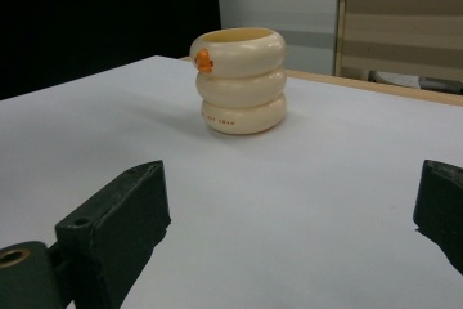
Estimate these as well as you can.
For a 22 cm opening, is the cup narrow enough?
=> yep
